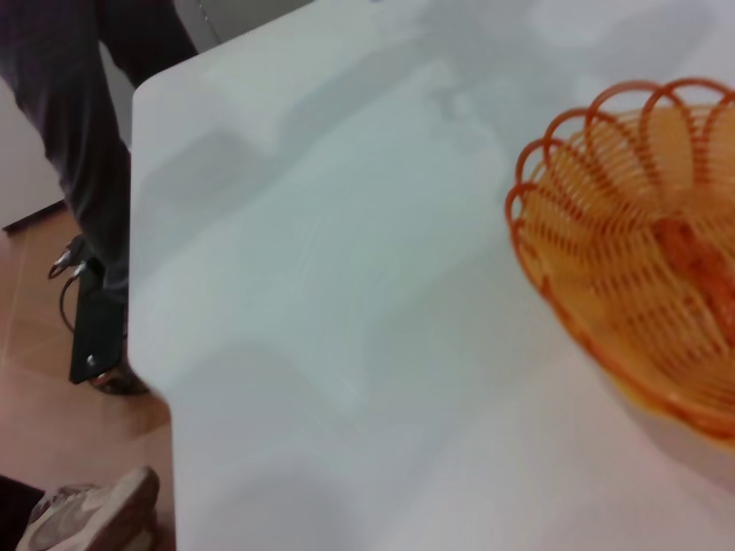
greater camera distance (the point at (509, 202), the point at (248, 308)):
The point at (248, 308).
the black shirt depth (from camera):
Not visible.
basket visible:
Yes.
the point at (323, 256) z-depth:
0.407 m.
